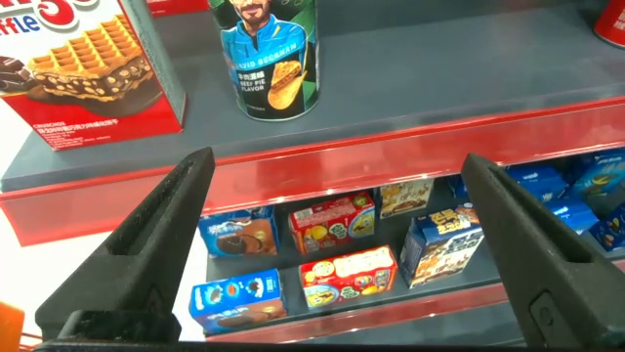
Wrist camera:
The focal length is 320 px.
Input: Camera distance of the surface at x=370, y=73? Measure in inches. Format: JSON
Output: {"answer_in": 10.3}
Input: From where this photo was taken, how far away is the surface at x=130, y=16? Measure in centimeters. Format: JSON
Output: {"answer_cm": 17.0}
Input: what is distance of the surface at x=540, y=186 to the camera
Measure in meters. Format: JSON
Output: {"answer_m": 0.494}
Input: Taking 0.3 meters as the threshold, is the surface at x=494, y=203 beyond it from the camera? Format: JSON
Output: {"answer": false}
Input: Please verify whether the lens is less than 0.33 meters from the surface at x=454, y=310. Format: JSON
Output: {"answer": false}
